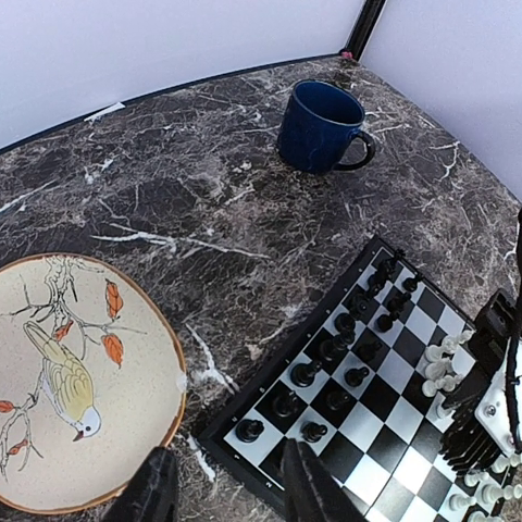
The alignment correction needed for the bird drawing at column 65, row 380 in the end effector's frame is 12.1 cm left and 9.8 cm down.
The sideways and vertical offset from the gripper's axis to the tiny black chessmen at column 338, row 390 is 9.1 cm right and 12.1 cm down.
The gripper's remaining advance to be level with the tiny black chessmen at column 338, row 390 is 15.2 cm.
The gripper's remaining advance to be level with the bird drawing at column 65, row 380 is 13.5 cm.
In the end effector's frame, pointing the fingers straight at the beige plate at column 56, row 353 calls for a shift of 13.3 cm left and 8.6 cm down.
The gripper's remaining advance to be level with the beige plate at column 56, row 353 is 15.1 cm.
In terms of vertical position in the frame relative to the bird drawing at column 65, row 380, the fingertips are further down.
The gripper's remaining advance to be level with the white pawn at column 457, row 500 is 6.8 cm.
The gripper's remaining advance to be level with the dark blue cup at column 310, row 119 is 34.4 cm.
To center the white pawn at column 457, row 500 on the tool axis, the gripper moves 20.1 cm right and 19.7 cm down.
